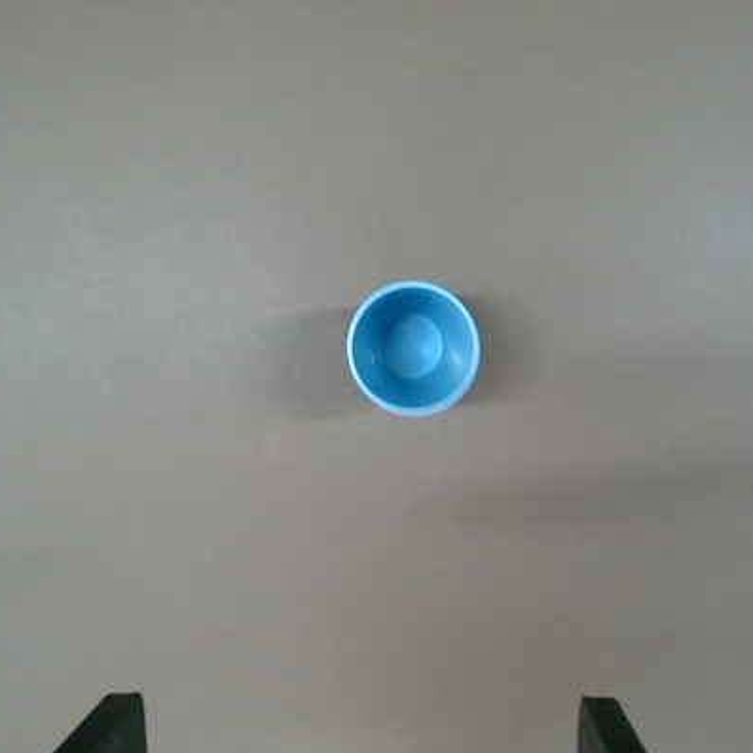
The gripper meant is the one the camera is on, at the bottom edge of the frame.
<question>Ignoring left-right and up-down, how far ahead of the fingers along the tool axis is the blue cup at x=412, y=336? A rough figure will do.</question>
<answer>37 centimeters</answer>
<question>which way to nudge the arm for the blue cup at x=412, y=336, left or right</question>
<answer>right</answer>
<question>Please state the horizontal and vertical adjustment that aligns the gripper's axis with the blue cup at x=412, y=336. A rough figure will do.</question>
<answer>right: 1 centimeter, up: 12 centimeters</answer>
